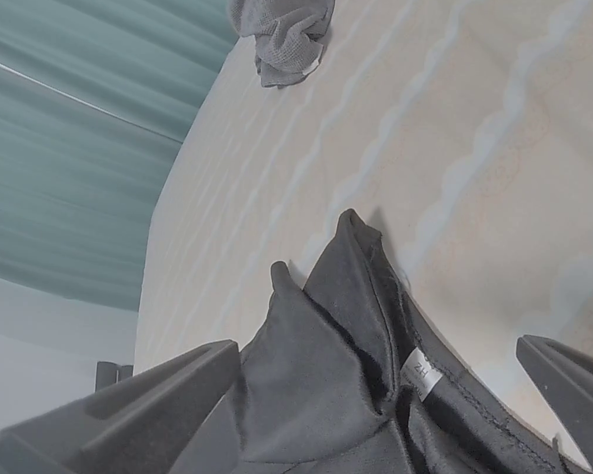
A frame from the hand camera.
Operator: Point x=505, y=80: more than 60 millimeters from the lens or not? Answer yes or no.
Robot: Yes
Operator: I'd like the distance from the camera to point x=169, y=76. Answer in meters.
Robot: 1.408
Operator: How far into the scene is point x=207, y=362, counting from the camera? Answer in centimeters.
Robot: 8.5
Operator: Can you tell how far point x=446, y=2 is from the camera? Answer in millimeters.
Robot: 165
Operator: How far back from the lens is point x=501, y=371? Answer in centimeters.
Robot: 10.1
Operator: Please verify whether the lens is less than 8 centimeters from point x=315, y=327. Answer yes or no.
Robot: No
